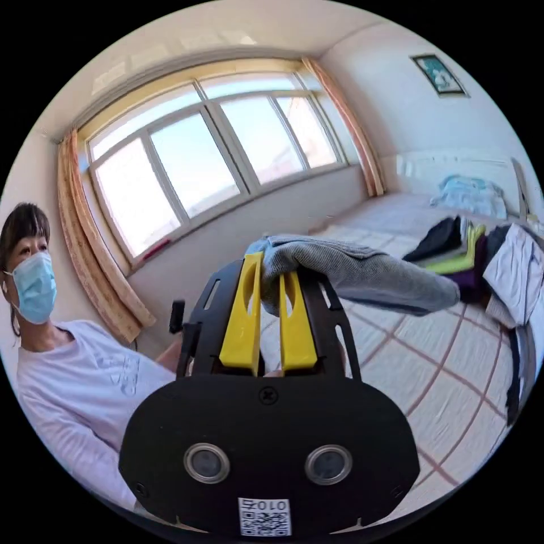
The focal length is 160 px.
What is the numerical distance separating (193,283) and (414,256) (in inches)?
55.04

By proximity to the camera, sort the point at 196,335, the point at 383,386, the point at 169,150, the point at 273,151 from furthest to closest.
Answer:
the point at 273,151 → the point at 169,150 → the point at 383,386 → the point at 196,335

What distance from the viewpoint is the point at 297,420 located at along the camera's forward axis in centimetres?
3.9

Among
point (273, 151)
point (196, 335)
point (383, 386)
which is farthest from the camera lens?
point (273, 151)

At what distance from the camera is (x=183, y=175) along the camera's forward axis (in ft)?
3.471

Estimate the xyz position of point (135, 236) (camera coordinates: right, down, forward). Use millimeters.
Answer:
(-1157, -353, 1037)

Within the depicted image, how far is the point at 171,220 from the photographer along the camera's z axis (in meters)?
1.124

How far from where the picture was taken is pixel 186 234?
1102 mm

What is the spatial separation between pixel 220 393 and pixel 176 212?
1.444 meters

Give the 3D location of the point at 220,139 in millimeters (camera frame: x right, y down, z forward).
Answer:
(-451, -1205, 1038)

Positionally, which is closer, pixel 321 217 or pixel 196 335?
pixel 196 335

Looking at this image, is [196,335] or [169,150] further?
[169,150]

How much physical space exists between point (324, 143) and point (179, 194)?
5.470 ft

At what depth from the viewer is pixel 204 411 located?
39mm

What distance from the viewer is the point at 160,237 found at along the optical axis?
112.1 centimetres

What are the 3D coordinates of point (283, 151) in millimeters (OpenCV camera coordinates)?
(112, -1264, 1303)

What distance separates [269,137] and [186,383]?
1839 millimetres

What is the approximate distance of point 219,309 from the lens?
8.0 cm

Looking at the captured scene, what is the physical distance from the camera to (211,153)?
3.517 feet

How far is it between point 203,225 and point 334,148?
170.2 cm

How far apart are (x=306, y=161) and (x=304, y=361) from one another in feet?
6.034

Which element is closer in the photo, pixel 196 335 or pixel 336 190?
pixel 196 335

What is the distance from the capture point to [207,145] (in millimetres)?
1026
